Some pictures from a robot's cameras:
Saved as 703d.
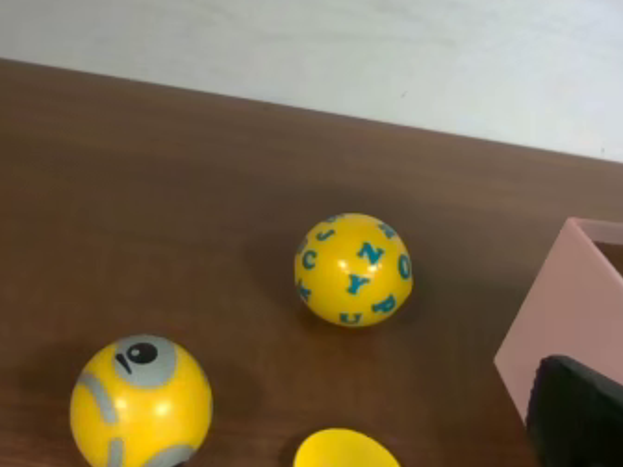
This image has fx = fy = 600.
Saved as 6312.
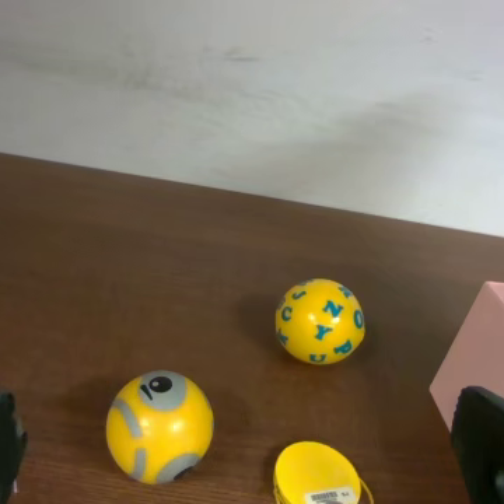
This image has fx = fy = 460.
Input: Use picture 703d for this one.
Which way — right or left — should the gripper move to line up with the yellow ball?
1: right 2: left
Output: 2: left
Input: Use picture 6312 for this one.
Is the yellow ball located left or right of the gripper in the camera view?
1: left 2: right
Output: 1: left
